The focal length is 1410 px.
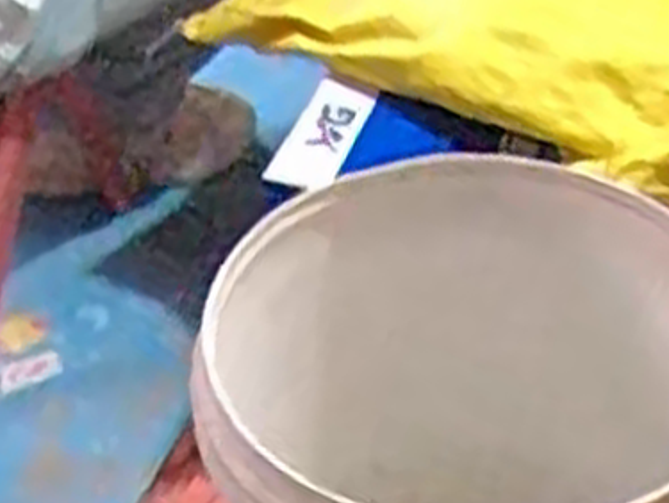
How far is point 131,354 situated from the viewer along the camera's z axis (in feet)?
3.84

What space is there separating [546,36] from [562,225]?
0.607 feet

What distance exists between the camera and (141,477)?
110.5 cm

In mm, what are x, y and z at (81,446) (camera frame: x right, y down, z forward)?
(-193, 150, 1121)

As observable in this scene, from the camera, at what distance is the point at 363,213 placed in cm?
87.0

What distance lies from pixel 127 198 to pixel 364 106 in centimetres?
37.7

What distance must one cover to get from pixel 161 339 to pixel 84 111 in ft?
0.84

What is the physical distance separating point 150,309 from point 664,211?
0.54 m

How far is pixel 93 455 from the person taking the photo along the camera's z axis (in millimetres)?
1115

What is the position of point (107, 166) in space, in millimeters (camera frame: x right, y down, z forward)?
(-204, -78, 1319)

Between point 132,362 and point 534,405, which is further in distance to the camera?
point 132,362

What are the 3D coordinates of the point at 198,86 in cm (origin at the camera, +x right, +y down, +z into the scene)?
(-12.5, -15.4, 133.6)

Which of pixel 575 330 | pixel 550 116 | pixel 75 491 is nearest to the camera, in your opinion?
pixel 575 330

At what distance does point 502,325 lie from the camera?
838mm

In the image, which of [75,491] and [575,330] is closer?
[575,330]

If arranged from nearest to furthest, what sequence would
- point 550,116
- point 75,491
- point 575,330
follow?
point 575,330
point 550,116
point 75,491

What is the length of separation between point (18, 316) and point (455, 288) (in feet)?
1.59

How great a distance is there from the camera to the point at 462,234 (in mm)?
849

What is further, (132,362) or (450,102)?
(132,362)

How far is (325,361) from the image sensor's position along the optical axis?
0.87 meters

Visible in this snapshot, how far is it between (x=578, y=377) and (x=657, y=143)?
7.21 inches

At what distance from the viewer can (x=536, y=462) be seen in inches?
32.28

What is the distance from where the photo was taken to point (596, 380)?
81.3cm
